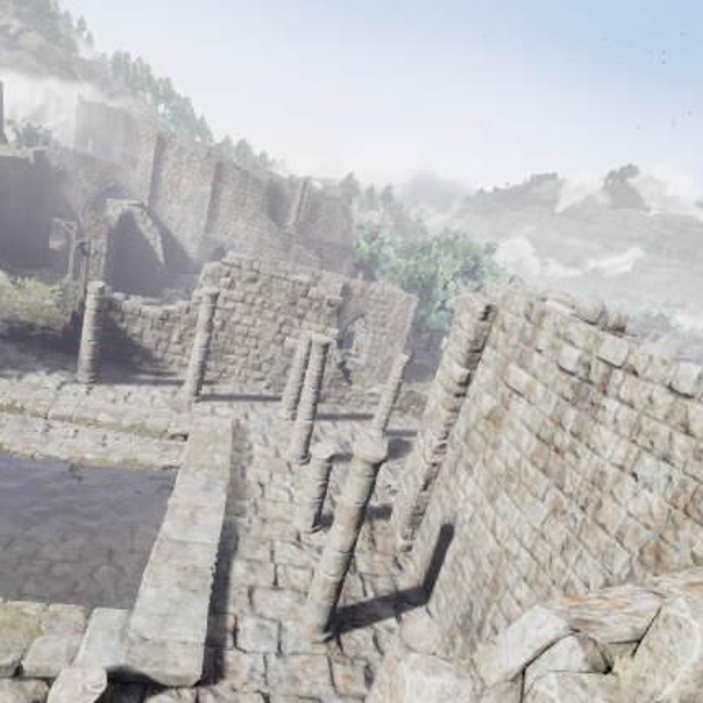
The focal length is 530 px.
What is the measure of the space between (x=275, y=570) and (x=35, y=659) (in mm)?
4827

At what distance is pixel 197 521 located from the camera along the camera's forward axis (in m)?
11.3

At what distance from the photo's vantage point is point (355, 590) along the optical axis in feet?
36.2

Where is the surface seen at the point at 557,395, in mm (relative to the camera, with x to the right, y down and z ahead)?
(3480, 779, 8859)

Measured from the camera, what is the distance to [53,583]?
30.4 ft

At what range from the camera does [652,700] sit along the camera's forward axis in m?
1.56

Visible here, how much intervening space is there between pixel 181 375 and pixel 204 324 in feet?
12.1

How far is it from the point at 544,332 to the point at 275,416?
461 inches

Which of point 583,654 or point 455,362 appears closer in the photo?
point 583,654

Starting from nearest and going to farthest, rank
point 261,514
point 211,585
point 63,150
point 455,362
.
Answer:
point 211,585, point 455,362, point 261,514, point 63,150

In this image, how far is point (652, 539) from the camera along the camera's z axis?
20.6ft

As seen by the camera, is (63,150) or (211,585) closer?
(211,585)

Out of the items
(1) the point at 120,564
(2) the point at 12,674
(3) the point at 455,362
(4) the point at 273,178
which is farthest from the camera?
(4) the point at 273,178

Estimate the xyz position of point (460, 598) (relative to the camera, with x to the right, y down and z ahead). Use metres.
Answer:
(2.19, 4.99, 10.00)

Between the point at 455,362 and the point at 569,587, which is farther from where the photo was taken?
the point at 455,362

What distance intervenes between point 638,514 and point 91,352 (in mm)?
16444

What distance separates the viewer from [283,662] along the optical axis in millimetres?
8592

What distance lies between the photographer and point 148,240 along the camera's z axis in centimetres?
3992

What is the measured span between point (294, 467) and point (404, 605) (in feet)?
19.2

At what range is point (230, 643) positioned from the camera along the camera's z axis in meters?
8.69

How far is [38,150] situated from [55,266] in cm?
916

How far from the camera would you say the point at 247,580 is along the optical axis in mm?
10342

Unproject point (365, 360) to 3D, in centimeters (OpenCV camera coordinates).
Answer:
(91, 79, 3492)
